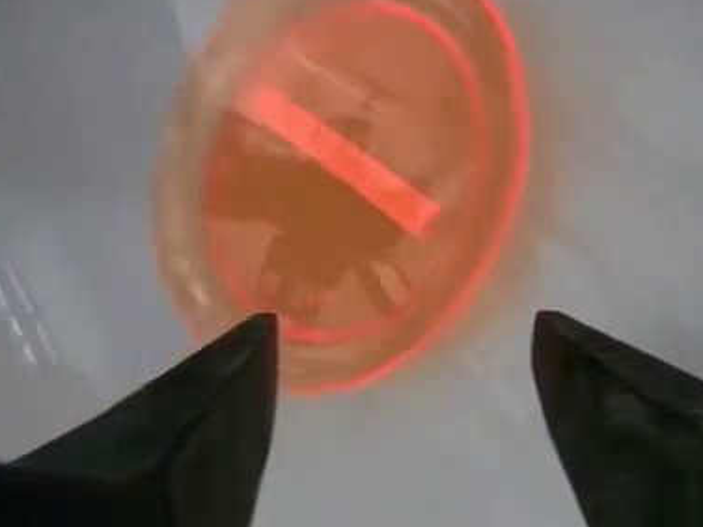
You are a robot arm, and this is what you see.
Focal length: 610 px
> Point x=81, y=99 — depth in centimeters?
Approximately 33.1 cm.
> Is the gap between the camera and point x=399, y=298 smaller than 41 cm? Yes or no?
Yes
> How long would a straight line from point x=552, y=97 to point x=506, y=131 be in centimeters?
The distance is about 1.9 cm.
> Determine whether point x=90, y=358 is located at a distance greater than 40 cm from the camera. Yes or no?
No
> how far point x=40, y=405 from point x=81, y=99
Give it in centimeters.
I'd say 16.5 cm.
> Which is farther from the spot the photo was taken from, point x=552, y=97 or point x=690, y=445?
Looks like point x=552, y=97.
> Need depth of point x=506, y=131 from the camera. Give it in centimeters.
Looks like 17.7 cm.
